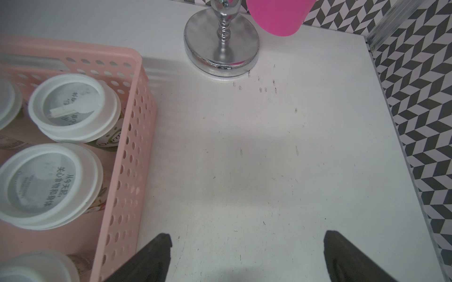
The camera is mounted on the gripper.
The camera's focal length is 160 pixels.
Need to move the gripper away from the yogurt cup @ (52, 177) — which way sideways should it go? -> Right
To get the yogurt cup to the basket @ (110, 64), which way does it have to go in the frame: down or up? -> Up
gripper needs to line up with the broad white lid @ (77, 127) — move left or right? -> Left
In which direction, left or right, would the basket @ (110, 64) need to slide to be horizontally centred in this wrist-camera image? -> Right
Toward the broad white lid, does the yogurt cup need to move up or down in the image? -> Up
